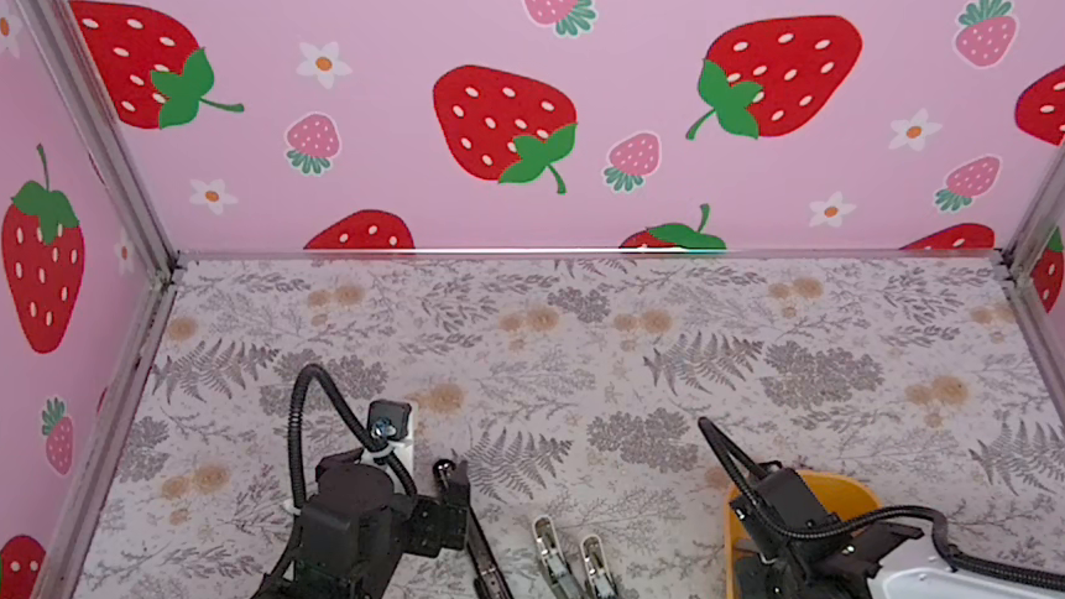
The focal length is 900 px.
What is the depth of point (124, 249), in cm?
119.7
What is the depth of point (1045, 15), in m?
1.011
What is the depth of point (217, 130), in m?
1.110
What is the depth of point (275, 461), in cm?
103.7
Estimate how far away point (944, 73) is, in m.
1.072
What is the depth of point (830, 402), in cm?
109.1
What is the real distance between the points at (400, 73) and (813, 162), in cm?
53.5
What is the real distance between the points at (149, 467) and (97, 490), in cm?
8.2
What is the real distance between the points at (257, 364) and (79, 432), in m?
0.216
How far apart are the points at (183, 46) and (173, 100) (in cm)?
7.7
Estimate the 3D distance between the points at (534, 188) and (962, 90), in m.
0.534
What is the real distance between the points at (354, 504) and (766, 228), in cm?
78.2
